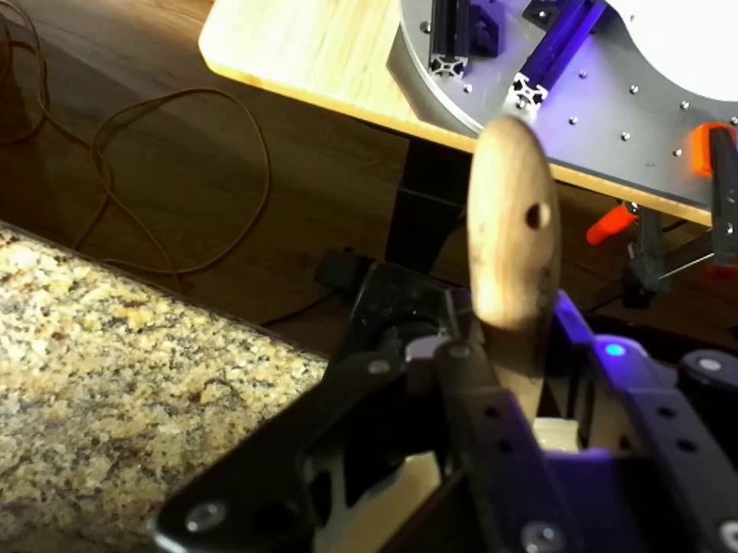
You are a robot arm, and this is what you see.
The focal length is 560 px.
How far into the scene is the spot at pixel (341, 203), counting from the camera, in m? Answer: 1.330 m
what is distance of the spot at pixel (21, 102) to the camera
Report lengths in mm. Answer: 1355 mm
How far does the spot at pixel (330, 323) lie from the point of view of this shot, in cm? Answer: 125.4 cm
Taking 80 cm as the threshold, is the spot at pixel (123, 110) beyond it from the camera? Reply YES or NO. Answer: YES
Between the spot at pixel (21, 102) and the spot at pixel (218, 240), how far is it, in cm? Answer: 56.0 cm
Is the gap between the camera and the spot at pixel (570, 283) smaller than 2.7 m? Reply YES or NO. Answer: YES
